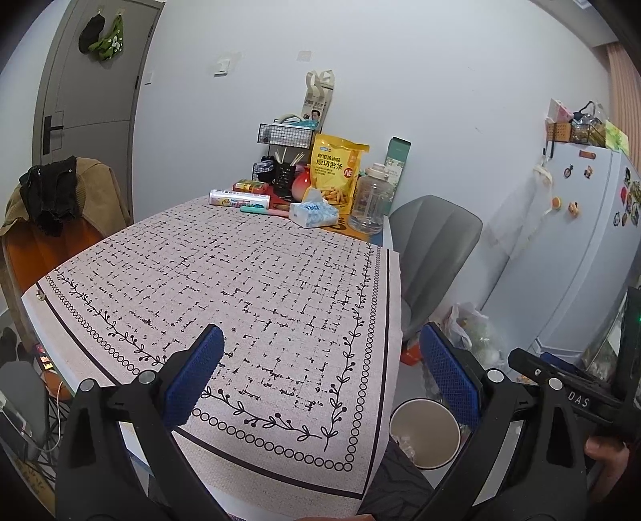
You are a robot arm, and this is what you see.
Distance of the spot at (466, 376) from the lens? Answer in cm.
7.1 cm.
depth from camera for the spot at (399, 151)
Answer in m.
0.968 m.
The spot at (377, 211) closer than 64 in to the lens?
Yes.
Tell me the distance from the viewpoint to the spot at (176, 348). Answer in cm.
27.4 cm.
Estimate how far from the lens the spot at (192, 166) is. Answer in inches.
52.0 in.
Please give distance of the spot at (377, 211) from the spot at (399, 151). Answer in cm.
38.5 cm.
